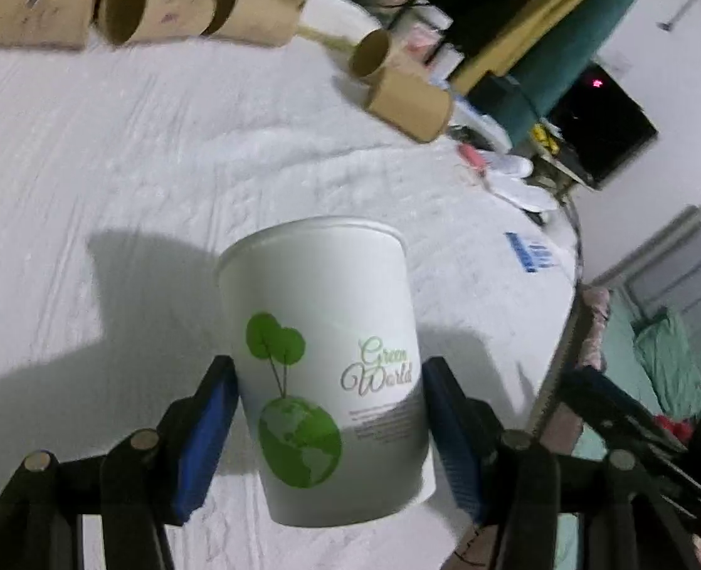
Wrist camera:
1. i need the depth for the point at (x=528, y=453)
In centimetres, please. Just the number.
7.0
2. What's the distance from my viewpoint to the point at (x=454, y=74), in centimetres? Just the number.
88.5
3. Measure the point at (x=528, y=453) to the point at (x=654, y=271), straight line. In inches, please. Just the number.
88.5
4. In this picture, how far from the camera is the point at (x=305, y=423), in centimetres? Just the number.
9.2
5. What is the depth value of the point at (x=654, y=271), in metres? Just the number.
1.620
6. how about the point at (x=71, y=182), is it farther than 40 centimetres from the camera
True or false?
False
